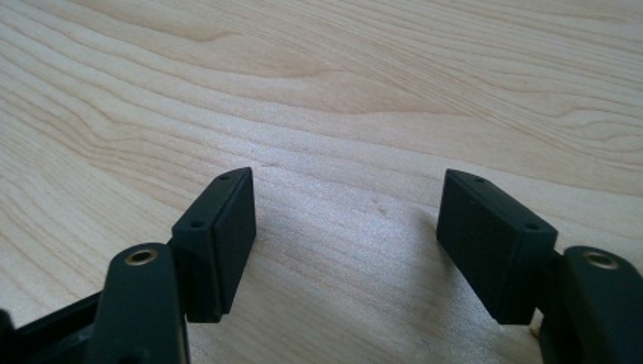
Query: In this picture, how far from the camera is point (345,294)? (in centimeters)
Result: About 9.8 centimeters.
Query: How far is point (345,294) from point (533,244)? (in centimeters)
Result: About 5.2 centimeters.
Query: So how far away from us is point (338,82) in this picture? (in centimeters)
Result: About 13.9 centimeters.
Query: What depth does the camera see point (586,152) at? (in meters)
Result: About 0.124 meters.
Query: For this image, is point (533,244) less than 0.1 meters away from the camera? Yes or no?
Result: Yes.
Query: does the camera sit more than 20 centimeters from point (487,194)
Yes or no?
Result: No.
